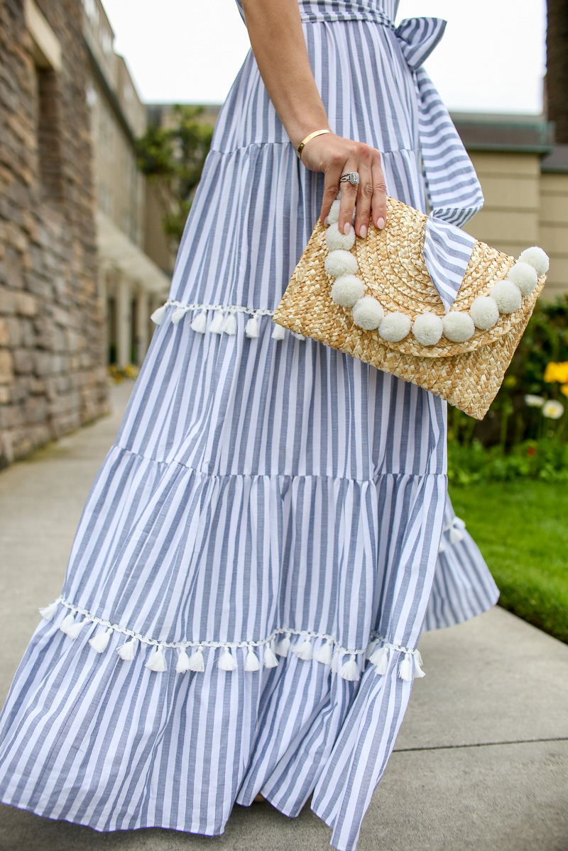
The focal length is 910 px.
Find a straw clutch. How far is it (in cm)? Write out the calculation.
Position in the image: (410, 307)
Opposite edges: (293, 274), (520, 335)
Size in the image = sqrt((520 - 293)^2 + (335 - 274)^2) = 235 px
True size ≈ 29.0 cm
Depth = focal length * true size / size in the image = 910 * 29.0 / 235 = 112.3 cm
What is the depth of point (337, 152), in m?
1.122
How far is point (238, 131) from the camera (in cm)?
128.5
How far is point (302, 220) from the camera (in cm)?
124.7
